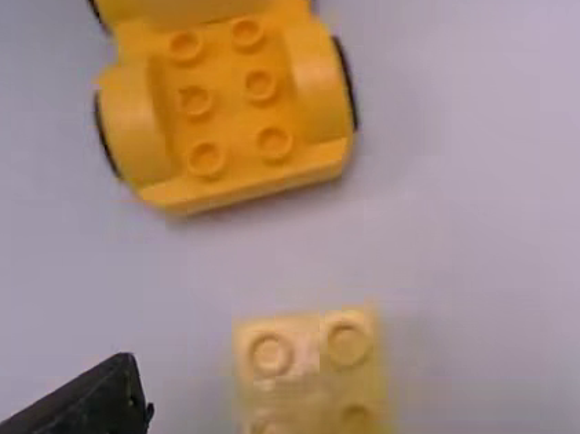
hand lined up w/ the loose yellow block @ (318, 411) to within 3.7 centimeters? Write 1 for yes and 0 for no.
1

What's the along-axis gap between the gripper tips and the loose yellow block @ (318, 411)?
Around 7 millimeters.

